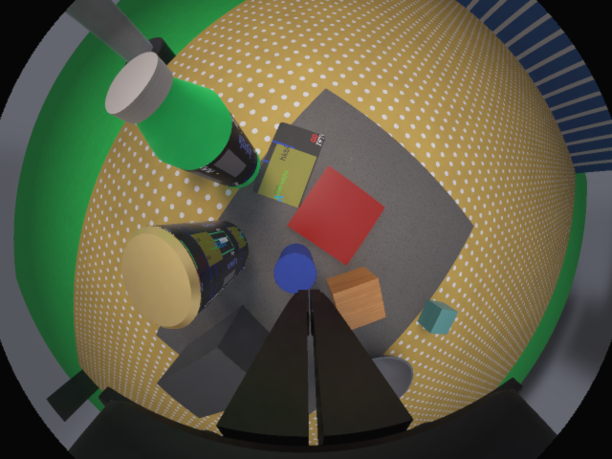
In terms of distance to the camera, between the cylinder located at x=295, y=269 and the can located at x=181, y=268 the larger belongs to the cylinder.
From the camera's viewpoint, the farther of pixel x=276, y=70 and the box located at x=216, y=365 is pixel x=276, y=70.
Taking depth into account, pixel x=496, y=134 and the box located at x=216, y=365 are 0.51 m apart.
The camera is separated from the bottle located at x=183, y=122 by 0.07 m.
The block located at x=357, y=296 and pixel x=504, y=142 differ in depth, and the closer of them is the block located at x=357, y=296.
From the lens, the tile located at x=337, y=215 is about 0.21 m away.
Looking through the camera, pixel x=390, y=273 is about 0.22 m away.
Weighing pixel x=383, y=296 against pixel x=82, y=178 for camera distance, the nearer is pixel x=383, y=296.
